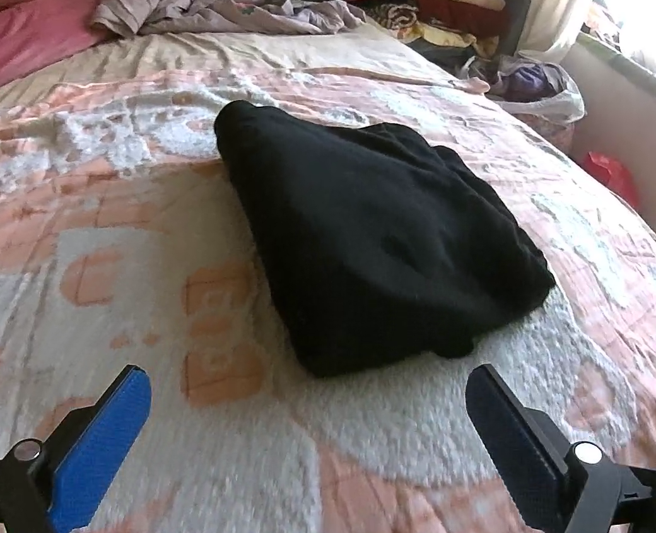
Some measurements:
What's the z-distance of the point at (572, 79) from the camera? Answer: 51.5 in.
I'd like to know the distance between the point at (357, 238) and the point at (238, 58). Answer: 23.2 in.
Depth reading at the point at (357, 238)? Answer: 8.3 in.
